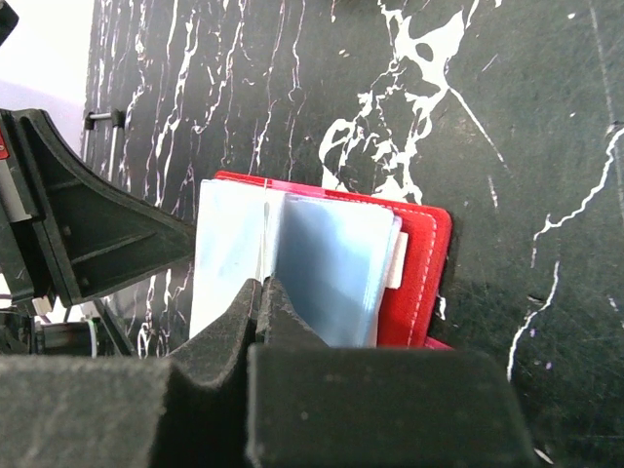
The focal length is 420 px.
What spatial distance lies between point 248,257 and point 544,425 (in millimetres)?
134

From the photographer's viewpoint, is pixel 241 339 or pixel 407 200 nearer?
pixel 241 339

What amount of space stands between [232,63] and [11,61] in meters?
0.52

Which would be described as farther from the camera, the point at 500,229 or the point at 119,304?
the point at 119,304

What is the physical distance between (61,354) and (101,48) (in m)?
0.38

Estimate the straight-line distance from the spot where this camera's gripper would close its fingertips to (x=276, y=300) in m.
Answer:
0.03

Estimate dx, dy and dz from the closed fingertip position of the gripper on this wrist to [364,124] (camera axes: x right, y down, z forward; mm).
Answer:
(38, -62, 18)

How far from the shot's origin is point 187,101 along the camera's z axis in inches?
11.84

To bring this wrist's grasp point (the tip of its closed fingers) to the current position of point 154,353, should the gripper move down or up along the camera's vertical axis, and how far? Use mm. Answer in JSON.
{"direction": "down", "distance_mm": 78}

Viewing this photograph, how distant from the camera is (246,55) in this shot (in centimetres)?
23.9

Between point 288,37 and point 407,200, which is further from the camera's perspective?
point 288,37

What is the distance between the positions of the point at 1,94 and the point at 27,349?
0.41 metres

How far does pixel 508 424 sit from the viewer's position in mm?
31

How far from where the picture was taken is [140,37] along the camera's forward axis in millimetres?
397

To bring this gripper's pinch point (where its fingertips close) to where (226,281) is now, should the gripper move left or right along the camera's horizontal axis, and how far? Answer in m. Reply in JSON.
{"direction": "left", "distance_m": 0.027}

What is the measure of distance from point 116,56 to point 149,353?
34.1 cm

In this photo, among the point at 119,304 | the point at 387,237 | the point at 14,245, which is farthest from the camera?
the point at 119,304

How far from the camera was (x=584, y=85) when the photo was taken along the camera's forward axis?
0.357 ft

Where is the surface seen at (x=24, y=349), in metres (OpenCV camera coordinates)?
(-0.274, 0.110, 0.382)

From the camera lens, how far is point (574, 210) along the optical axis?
0.358ft

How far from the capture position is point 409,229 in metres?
0.14

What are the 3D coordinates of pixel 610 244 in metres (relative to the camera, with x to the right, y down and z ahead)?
(0.070, 0.002, 0.103)

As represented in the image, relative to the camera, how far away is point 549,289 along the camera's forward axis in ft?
0.37

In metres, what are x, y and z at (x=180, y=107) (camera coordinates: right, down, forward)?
(-0.098, -0.095, 0.311)

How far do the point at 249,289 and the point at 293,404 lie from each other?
0.10 m

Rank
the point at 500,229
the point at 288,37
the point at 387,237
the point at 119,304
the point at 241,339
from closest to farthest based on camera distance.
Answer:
the point at 241,339
the point at 500,229
the point at 387,237
the point at 288,37
the point at 119,304

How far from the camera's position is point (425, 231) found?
5.46 inches
